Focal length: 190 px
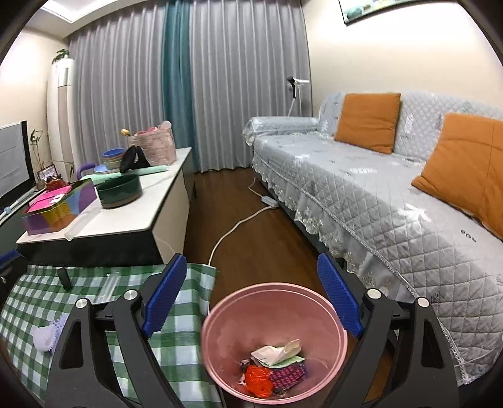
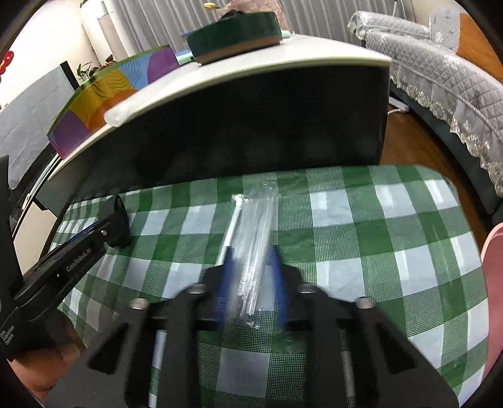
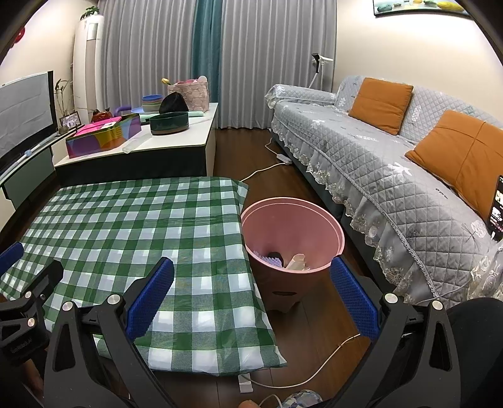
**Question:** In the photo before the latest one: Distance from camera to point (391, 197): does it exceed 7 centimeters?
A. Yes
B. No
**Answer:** A. Yes

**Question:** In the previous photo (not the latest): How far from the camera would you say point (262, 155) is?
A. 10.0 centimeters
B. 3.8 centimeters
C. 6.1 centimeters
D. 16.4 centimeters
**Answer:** D. 16.4 centimeters

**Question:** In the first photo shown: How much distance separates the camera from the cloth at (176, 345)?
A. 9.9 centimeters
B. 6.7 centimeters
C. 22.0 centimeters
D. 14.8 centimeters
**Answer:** C. 22.0 centimeters

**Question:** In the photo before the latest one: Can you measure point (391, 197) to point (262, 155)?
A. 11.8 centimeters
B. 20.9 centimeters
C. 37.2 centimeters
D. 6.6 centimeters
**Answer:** A. 11.8 centimeters

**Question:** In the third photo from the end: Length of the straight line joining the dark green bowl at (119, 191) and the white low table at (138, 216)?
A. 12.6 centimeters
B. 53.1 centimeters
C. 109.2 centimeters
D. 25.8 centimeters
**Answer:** A. 12.6 centimeters

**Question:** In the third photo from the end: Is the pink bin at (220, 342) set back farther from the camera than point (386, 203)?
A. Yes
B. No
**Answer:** B. No

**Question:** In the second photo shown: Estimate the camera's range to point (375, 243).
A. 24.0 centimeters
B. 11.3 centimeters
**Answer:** B. 11.3 centimeters

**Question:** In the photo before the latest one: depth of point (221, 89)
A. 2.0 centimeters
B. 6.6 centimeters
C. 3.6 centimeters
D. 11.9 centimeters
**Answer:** D. 11.9 centimeters

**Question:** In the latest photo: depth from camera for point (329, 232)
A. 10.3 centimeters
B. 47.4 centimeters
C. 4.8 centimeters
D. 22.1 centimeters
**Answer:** B. 47.4 centimeters

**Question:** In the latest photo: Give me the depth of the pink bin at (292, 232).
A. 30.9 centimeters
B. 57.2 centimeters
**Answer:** B. 57.2 centimeters

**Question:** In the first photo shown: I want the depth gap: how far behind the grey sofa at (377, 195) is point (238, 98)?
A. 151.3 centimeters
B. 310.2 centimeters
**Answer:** A. 151.3 centimeters

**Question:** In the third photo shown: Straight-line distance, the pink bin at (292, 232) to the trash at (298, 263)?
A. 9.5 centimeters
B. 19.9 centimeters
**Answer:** A. 9.5 centimeters

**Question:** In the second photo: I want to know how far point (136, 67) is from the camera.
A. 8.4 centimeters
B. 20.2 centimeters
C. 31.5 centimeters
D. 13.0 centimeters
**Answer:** B. 20.2 centimeters

